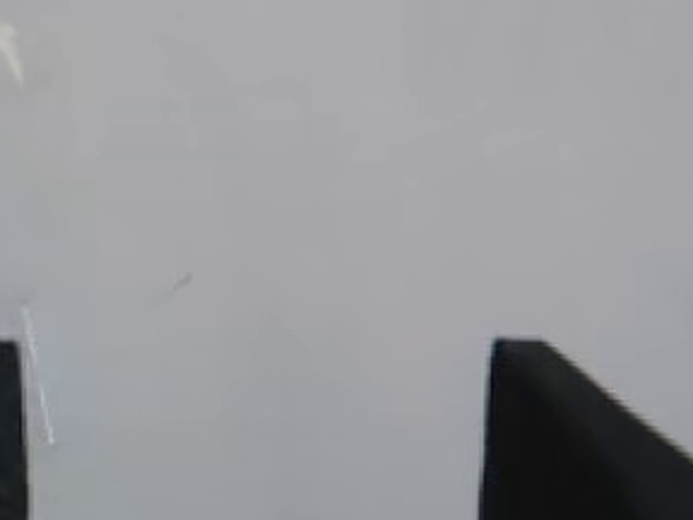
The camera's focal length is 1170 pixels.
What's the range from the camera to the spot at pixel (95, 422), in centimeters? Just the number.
30.1
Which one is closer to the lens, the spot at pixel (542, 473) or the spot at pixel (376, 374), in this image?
spot at pixel (542, 473)
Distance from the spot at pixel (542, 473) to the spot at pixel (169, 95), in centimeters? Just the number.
20.0
